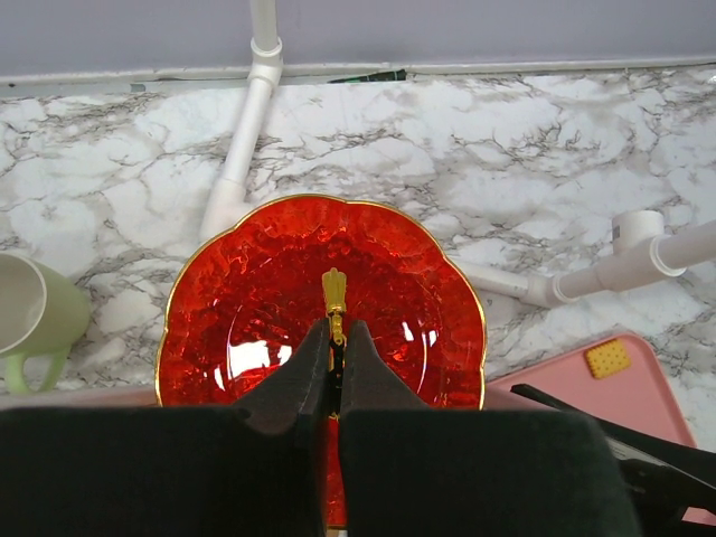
* **z offset pixel (614, 399) from pixel (275, 469):** 428 mm
* **pixel (525, 60) depth (from camera):** 576 mm
* **point-to-point distance pixel (281, 163)–pixel (525, 60):** 355 mm
* **distance camera to pixel (363, 65):** 543 mm
